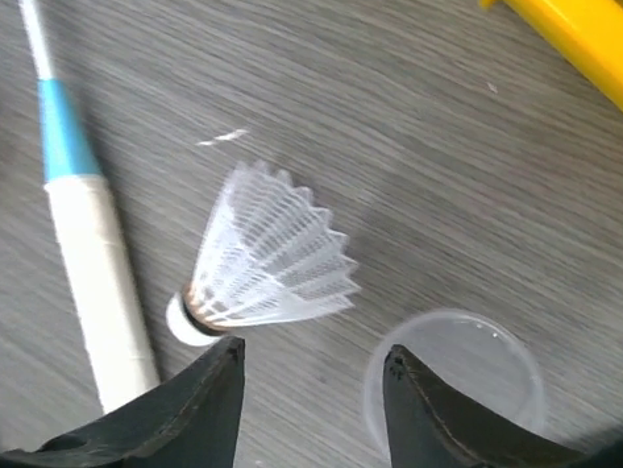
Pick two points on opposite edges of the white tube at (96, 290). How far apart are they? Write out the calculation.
Physical size ~ 2.7 cm
Endpoints: (74, 297), (133, 281)
Size in pixels = sqrt((133 - 74)**2 + (297 - 281)**2) = 61 px
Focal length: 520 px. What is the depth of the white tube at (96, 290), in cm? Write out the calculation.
Distance from the camera = focal length * physical size / size in pixels = 520 * 2.7 / 61 = 23.0 cm
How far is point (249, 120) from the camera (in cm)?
22.0
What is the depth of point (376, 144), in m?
0.206
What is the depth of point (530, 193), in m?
0.191
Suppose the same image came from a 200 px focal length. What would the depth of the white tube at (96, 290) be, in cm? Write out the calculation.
Distance from the camera = focal length * physical size / size in pixels = 200 * 2.7 / 61 = 8.9 cm
